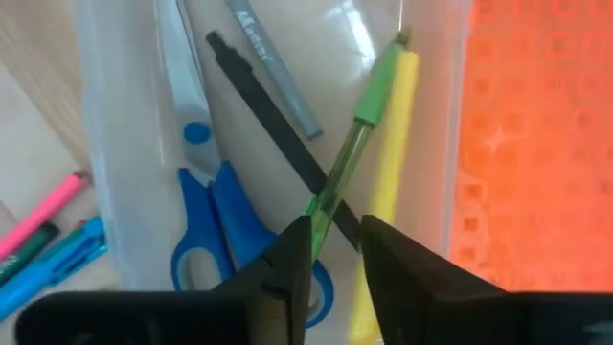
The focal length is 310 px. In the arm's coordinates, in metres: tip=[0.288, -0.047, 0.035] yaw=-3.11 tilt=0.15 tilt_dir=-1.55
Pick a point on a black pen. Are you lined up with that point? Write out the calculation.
Black pen: at (273, 129)
Where the gripper would land: (331, 205)
Error right in the picture ≈ -0.025 m
Error up in the picture ≈ 0.032 m
Picture right, in the arm's axes = (cos(yaw), sin(yaw)) = (cos(-3.11), sin(-3.11)) = (-1.000, -0.032)
Picture up, in the arm's axes = (-sin(yaw), cos(yaw)) = (0.032, -1.000)
Move = error right * picture right + error up * picture up = -0.025 * (-1.000, -0.032) + 0.032 * (0.032, -1.000) = (0.026, -0.031) m
Goal = tip + move = (0.288, -0.047) + (0.026, -0.031) = (0.314, -0.078) m
Distance to move = sqrt(0.026^2 + (-0.031)^2) = 0.040 m
Lined up (within 0.02 m)? 0.040 >= 0.02, so no
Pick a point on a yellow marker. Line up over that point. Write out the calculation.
Yellow marker: at (388, 172)
Where the gripper would land: (331, 205)
Error right in the picture ≈ 0.023 m
Error up in the picture ≈ 0.014 m
Picture right, in the arm's axes = (cos(yaw), sin(yaw)) = (cos(-3.11), sin(-3.11)) = (-1.000, -0.032)
Picture up, in the arm's axes = (-sin(yaw), cos(yaw)) = (0.032, -1.000)
Move = error right * picture right + error up * picture up = 0.023 * (-1.000, -0.032) + 0.014 * (0.032, -1.000) = (-0.023, -0.015) m
Goal = tip + move = (0.288, -0.047) + (-0.023, -0.015) = (0.265, -0.062) m
Distance to move = sqrt((-0.023)^2 + (-0.015)^2) = 0.027 m
Lined up before the move (within 0.02 m)? 0.027 >= 0.02, so no
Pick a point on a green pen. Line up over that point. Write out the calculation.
Green pen: at (359, 144)
Where the gripper would land: (331, 205)
Error right in the picture ≈ 0.012 m
Error up in the picture ≈ 0.026 m
Picture right, in the arm's axes = (cos(yaw), sin(yaw)) = (cos(-3.11), sin(-3.11)) = (-1.000, -0.032)
Picture up, in the arm's axes = (-sin(yaw), cos(yaw)) = (0.032, -1.000)
Move = error right * picture right + error up * picture up = 0.012 * (-1.000, -0.032) + 0.026 * (0.032, -1.000) = (-0.011, -0.026) m
Goal = tip + move = (0.288, -0.047) + (-0.011, -0.026) = (0.277, -0.073) m
Distance to move = sqrt((-0.011)^2 + (-0.026)^2) = 0.028 m
Lined up before the move (within 0.02 m)? 0.028 >= 0.02, so no
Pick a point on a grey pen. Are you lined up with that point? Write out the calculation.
Grey pen: at (279, 77)
Where the gripper would land: (331, 205)
Error right in the picture ≈ -0.022 m
Error up in the picture ≈ 0.055 m
Picture right, in the arm's axes = (cos(yaw), sin(yaw)) = (cos(-3.11), sin(-3.11)) = (-1.000, -0.032)
Picture up, in the arm's axes = (-sin(yaw), cos(yaw)) = (0.032, -1.000)
Move = error right * picture right + error up * picture up = -0.022 * (-1.000, -0.032) + 0.055 * (0.032, -1.000) = (0.024, -0.054) m
Goal = tip + move = (0.288, -0.047) + (0.024, -0.054) = (0.312, -0.101) m
Distance to move = sqrt(0.024^2 + (-0.054)^2) = 0.059 m
Lined up (within 0.02 m)? 0.059 >= 0.02, so no
